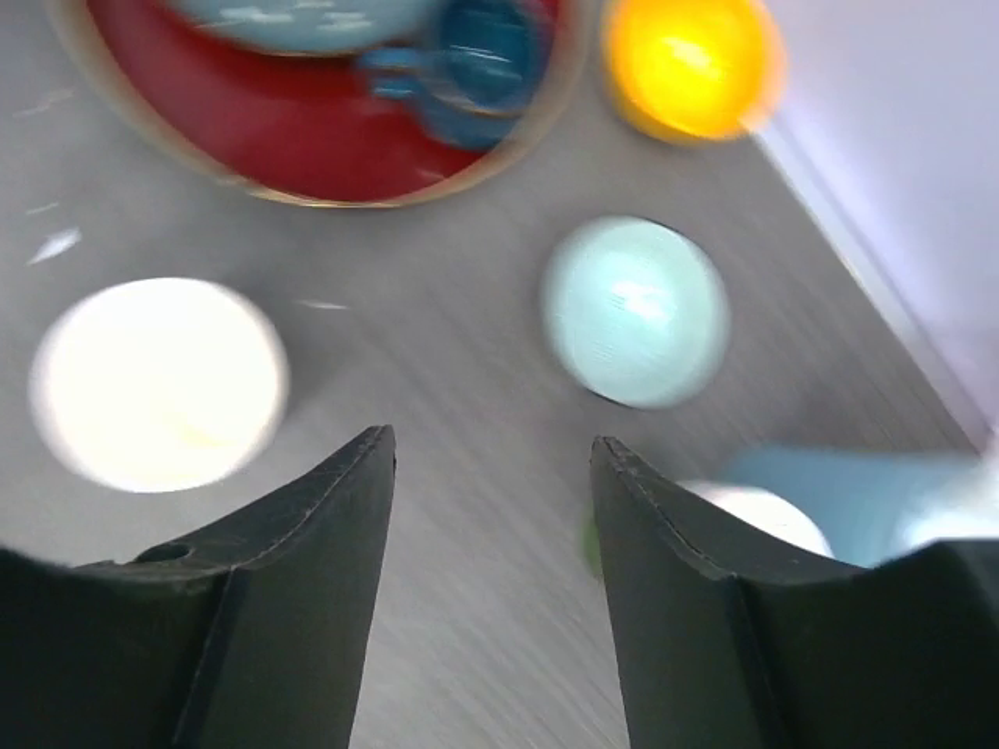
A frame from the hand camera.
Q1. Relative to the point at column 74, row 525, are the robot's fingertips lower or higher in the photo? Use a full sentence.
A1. In the photo, the robot's fingertips appear higher than the point at column 74, row 525.

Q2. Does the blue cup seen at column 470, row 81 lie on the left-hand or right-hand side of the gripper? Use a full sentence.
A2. To center on the blue cup seen at column 470, row 81, the arm must translate left.

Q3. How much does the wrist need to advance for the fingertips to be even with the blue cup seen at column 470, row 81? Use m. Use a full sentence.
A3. To be level with the blue cup seen at column 470, row 81, the gripper must still advance 0.295 metres.

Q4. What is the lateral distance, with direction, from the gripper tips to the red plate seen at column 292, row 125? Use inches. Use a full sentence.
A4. Lining my fingers up with the red plate seen at column 292, row 125 takes a sideways move of 5.0 inches left.

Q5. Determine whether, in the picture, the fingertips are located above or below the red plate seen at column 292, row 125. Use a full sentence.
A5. The fingertips appear below the red plate seen at column 292, row 125 in the picture.

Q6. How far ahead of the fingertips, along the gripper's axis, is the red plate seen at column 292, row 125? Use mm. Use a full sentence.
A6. To be level with the red plate seen at column 292, row 125, the gripper must still advance 272 millimetres.

